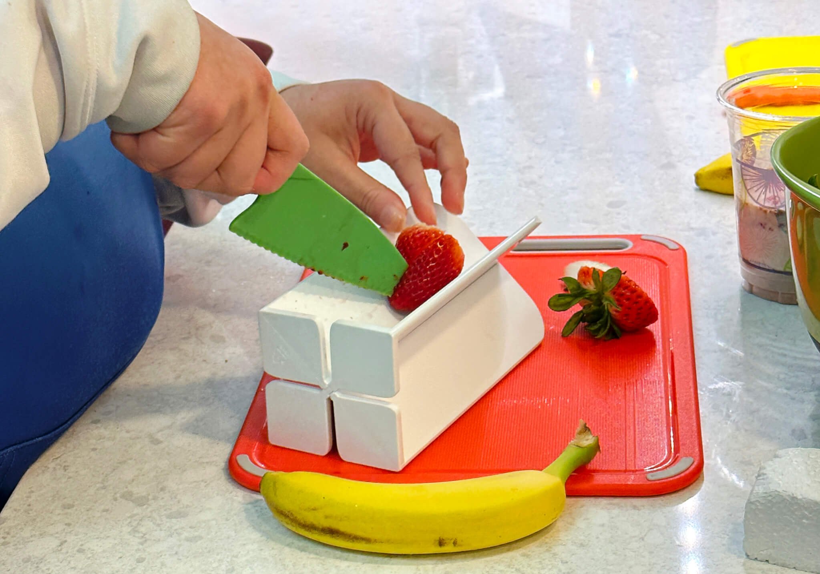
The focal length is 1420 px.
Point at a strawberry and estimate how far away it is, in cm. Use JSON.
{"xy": [604, 303], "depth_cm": 85.6}
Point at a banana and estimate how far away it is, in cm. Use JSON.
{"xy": [425, 507], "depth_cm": 70.3}
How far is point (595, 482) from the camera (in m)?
0.74
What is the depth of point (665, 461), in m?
0.75
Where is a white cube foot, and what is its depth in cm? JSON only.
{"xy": [298, 416], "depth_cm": 78.3}
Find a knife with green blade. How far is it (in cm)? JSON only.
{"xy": [322, 233], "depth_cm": 76.0}
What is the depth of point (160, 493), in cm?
77.0
